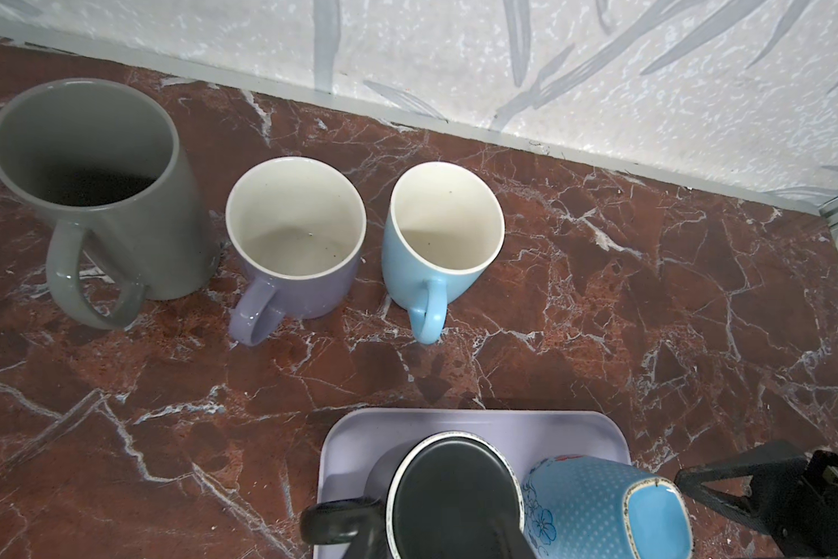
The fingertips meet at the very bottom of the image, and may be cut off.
Input: Along the direction of approach, how far does the lilac mug at (295, 210) lie ahead of the tips?
a) 17.0 inches b) 9.7 inches
Output: b
Input: Along the direction of approach, how far does the light blue mug at (605, 514) lie ahead of the tips?
a) 2.1 inches b) 3.9 inches c) 1.1 inches d) 7.2 inches
Output: b
Input: Relative to the hand, does the lilac mug at (295, 210) fall on the left or right?
a) left b) right
Output: a
